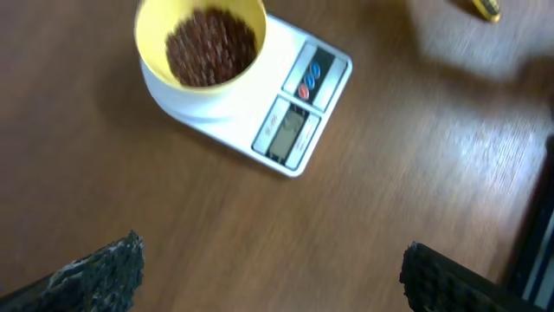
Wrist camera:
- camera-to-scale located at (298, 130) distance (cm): 31
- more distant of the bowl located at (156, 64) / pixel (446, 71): pixel (446, 71)
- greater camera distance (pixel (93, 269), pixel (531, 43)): pixel (531, 43)
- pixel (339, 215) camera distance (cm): 32
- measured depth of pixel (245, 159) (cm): 32
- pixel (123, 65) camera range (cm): 34
